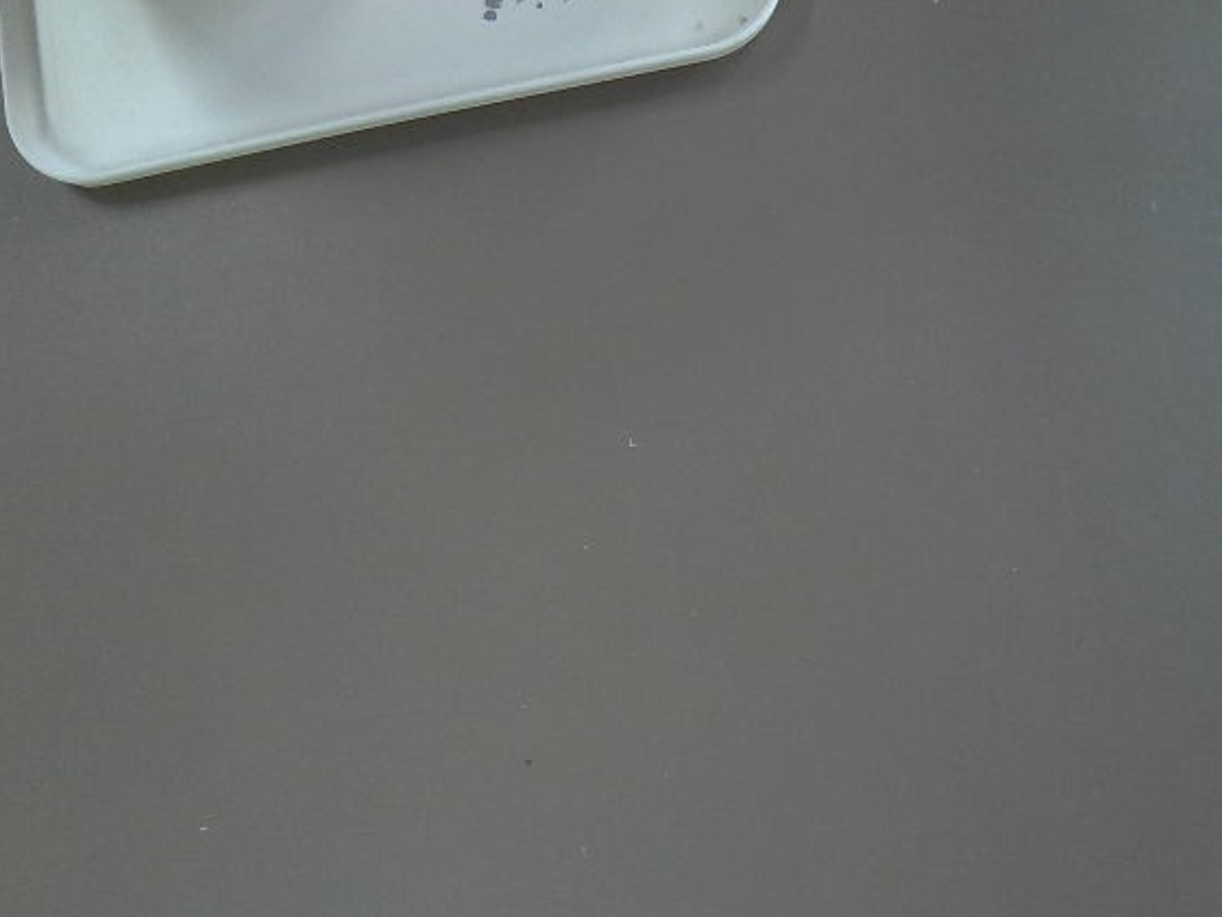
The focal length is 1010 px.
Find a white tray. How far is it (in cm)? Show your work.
Location: (199, 51)
Opposite edges: (3, 63), (678, 63)
Size in pixels = 678 − 3 = 675 px
Actual size ≈ 26.9 cm
Distance from the camera = focal length × actual size ÷ size in pixels = 1010 × 26.9 ÷ 675 = 40.3 cm
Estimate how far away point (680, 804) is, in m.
0.36
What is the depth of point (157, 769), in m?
0.38
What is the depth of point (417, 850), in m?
0.37
